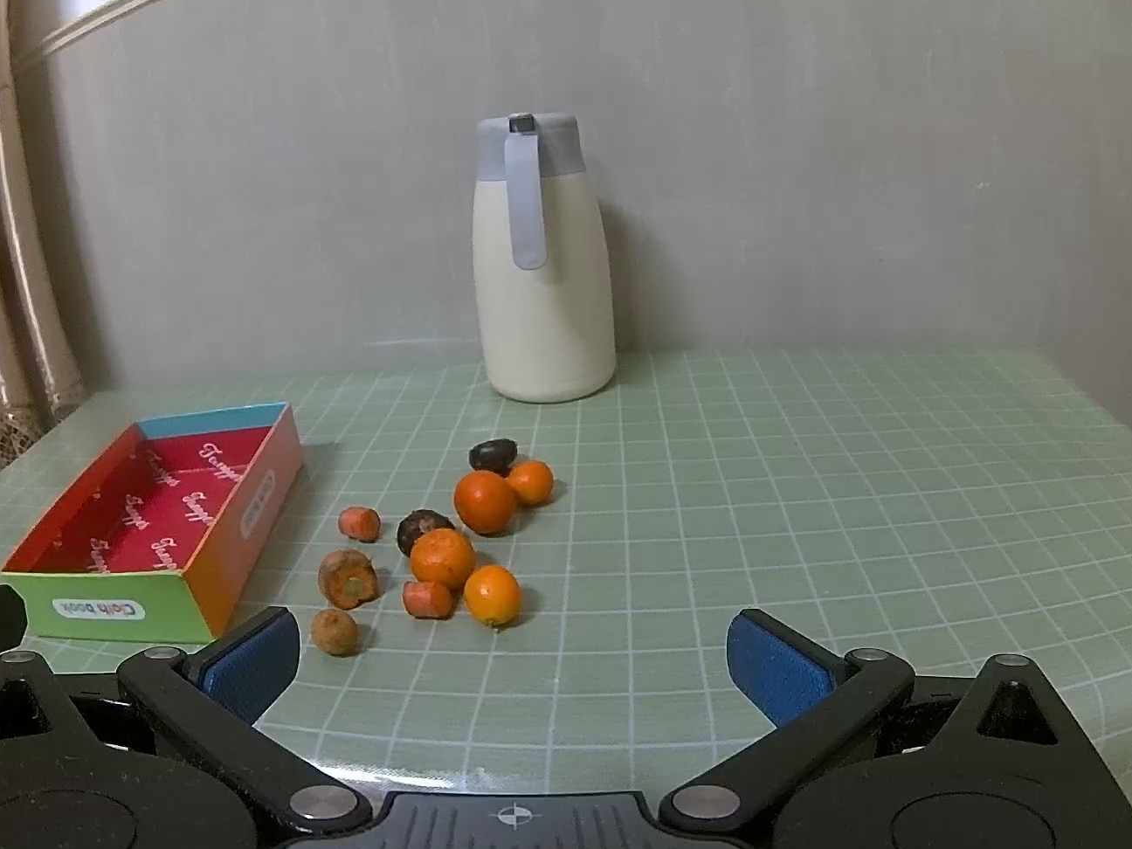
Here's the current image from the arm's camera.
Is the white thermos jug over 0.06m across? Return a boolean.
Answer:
true
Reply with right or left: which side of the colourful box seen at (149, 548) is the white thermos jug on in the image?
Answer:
right
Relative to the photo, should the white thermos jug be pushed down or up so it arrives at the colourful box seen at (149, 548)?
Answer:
down
